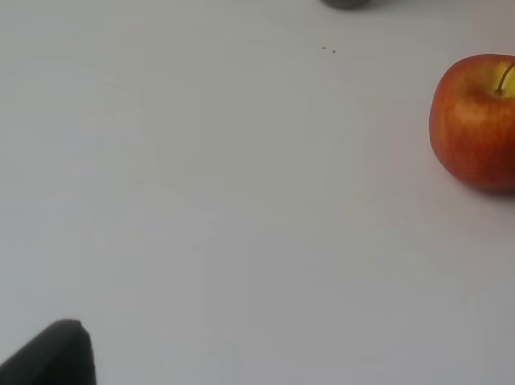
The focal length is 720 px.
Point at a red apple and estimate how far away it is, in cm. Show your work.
Pixel: (497, 114)
Endpoints: (497, 55), (497, 190)
Size in pixels = 190 - 55 = 135 px
Real size ≈ 8.2 cm
Depth = focal length · real size / size in pixels = 720 · 8.2 / 135 = 43.7 cm
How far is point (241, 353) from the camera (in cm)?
39.8
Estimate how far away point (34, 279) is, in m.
0.429
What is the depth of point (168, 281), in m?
0.427
